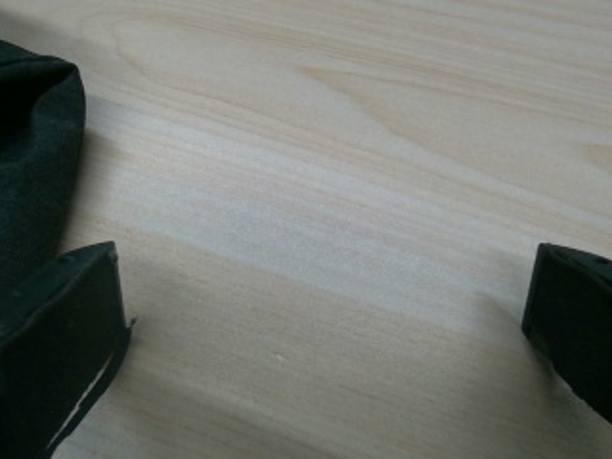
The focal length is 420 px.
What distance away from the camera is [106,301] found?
0.07 metres

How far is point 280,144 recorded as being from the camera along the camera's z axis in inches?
4.96

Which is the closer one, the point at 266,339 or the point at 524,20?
the point at 266,339

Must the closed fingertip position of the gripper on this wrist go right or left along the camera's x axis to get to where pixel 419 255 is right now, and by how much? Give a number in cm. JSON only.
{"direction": "right", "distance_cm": 2.7}

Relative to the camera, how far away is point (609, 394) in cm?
7.1

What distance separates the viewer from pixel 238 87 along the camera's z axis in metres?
0.14

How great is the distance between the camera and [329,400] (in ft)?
0.32

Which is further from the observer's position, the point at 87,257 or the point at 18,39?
the point at 18,39

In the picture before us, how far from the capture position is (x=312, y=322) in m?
0.10

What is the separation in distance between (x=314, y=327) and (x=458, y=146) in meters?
0.07

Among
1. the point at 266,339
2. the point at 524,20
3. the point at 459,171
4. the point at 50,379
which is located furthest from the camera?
the point at 524,20

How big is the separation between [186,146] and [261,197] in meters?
0.03

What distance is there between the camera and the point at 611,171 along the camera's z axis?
12.6 centimetres

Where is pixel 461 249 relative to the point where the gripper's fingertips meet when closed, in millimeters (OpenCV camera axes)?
(38, -1, 1)

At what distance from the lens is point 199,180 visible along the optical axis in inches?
4.71

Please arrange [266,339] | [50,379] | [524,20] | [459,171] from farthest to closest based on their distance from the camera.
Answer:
[524,20], [459,171], [266,339], [50,379]

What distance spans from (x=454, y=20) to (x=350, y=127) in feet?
0.21

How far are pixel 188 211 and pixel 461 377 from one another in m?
0.08

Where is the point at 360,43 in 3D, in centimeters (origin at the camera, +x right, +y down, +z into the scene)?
(1.9, -6.5, 14.6)

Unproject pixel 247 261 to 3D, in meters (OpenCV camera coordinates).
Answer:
(-0.016, 0.008, 0.110)

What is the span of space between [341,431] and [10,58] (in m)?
0.13

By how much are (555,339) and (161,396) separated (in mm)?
85

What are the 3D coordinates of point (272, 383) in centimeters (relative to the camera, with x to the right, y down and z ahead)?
(-0.8, 3.6, 9.7)

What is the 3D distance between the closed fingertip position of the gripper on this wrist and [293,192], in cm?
1.9

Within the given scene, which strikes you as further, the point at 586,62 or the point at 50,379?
the point at 586,62

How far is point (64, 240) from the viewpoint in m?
0.10

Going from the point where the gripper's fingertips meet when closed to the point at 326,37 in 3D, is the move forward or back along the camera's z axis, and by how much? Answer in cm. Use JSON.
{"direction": "forward", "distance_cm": 3.4}
